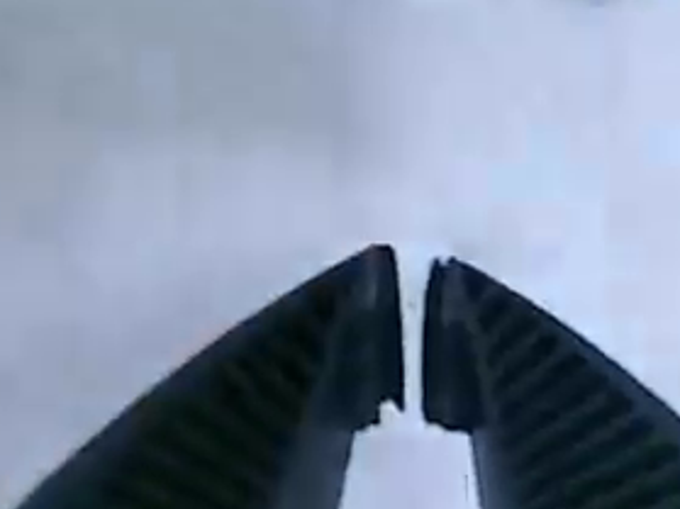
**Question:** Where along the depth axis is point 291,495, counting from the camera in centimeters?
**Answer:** 10.0

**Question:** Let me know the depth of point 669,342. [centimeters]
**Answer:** 14.4

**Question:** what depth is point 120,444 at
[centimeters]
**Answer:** 10.3

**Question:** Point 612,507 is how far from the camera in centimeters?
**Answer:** 9.2

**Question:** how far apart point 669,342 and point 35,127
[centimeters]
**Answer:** 8.7

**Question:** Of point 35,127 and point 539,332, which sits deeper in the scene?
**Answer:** point 35,127

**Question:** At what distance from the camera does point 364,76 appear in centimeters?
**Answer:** 13.6

